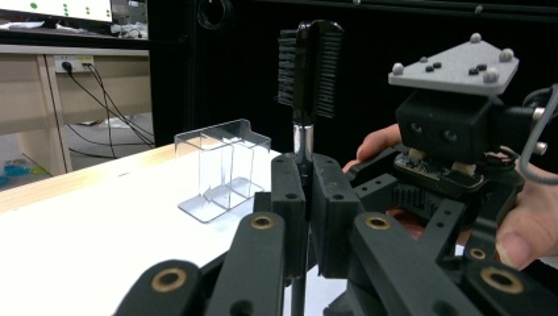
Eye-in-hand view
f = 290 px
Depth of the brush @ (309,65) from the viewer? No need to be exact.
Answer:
The depth is 0.09 m.
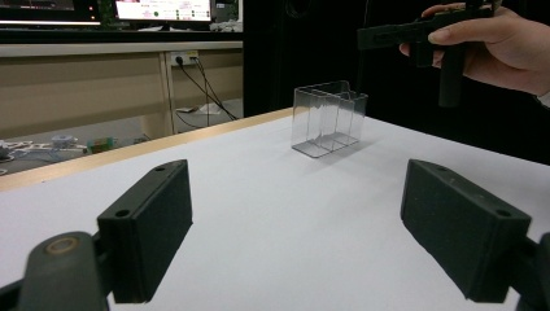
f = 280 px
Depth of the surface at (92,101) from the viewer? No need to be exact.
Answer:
The depth is 1.40 m.
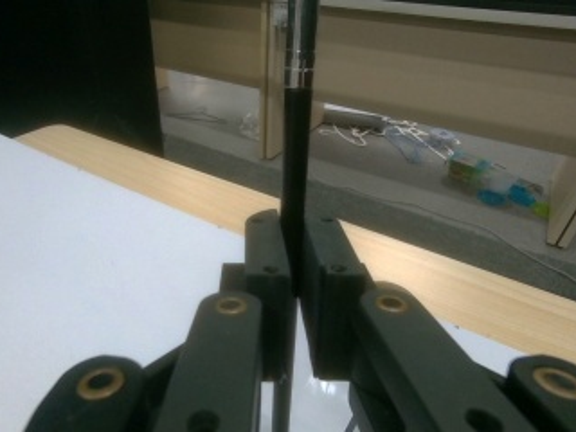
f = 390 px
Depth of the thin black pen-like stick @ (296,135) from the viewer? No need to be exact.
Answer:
The depth is 0.09 m.
